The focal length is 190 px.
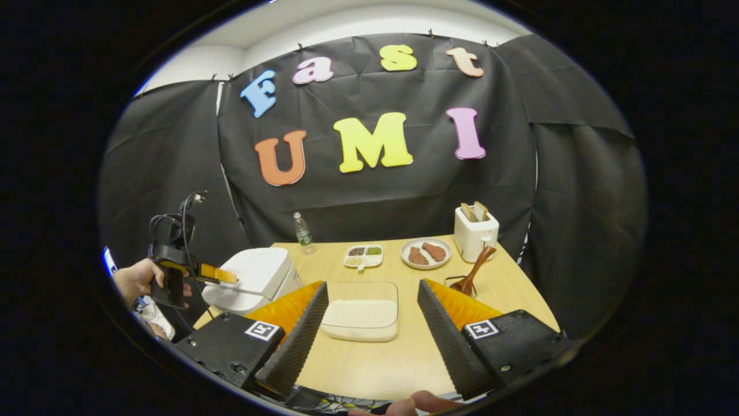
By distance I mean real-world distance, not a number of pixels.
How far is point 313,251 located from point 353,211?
1.012 feet

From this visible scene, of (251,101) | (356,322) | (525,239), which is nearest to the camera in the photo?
(356,322)

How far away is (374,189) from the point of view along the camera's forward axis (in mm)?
934

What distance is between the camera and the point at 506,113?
0.719 metres

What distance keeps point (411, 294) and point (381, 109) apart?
3.088 ft

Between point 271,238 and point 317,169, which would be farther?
point 271,238

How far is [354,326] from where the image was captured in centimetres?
38.8

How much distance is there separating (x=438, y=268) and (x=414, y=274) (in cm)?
9.5

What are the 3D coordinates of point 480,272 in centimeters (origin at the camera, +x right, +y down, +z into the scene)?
(38.6, 24.0, 54.4)

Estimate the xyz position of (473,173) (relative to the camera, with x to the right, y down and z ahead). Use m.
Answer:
(0.544, -0.238, 0.863)

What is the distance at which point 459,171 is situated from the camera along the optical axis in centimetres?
86.4

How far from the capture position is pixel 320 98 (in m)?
0.787

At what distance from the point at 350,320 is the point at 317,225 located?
0.676 meters

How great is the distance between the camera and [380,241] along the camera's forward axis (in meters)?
0.905

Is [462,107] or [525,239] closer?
[462,107]

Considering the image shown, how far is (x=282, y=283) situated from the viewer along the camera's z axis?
1.358ft

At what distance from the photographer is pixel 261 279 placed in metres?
0.364
